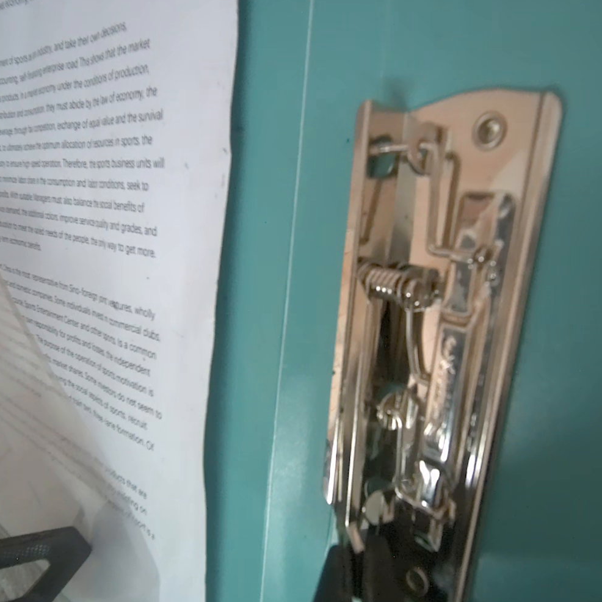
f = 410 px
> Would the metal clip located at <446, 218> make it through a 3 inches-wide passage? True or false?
true
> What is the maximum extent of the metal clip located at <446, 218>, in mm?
about 82 millimetres
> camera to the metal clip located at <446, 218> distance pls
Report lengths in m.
about 0.076 metres
